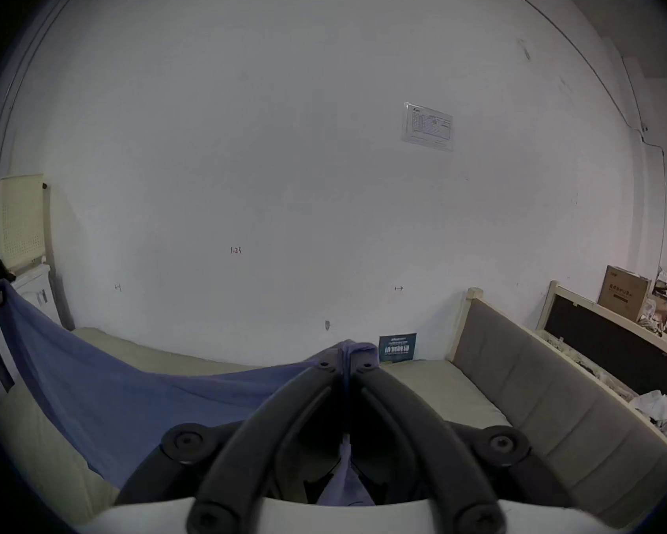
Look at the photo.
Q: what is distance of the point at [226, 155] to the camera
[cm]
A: 64.4 cm.
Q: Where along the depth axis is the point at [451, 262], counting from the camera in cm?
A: 83.8 cm.
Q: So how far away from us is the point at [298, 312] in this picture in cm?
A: 82.1 cm.
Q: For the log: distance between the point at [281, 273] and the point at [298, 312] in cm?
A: 16.3 cm.
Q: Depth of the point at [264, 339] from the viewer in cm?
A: 83.5 cm.
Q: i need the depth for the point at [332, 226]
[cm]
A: 75.1 cm.
